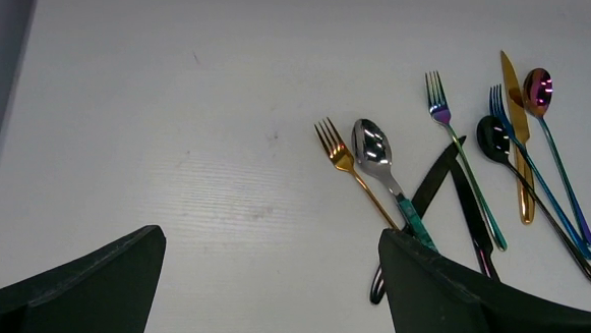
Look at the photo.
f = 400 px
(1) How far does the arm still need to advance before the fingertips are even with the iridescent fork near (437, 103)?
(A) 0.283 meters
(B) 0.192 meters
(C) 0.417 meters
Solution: (A)
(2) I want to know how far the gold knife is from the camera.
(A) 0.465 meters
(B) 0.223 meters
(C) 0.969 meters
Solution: (A)
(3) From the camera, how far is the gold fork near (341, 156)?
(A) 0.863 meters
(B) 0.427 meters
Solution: (B)
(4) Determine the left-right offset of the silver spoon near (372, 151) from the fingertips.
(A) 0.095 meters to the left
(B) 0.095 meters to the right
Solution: (B)
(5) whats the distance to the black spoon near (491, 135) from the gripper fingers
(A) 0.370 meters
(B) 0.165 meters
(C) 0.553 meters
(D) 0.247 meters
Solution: (A)
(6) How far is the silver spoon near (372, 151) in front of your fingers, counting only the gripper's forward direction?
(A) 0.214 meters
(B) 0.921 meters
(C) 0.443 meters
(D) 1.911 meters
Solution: (A)
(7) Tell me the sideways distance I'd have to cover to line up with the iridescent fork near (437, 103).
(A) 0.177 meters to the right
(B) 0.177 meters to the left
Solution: (A)
